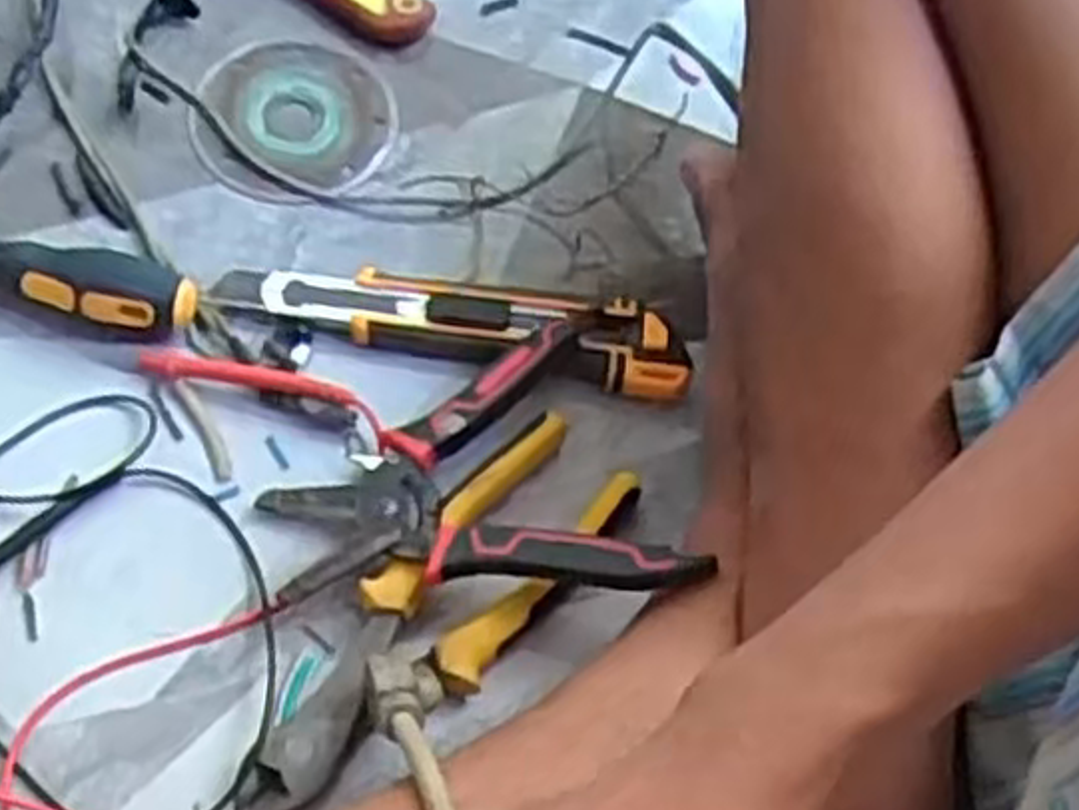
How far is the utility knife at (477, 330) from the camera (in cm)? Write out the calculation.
Edges: (224, 274), (693, 367)
True size parallel to the image plane ≈ 20.1 cm
Size in pixels = √((693 - 224)² + (367 - 274)²) = 478 px
Focal length ≈ 1420 px
Depth = focal length · true size / size in pixels = 1420 · 20.1 / 478 = 59.7 cm
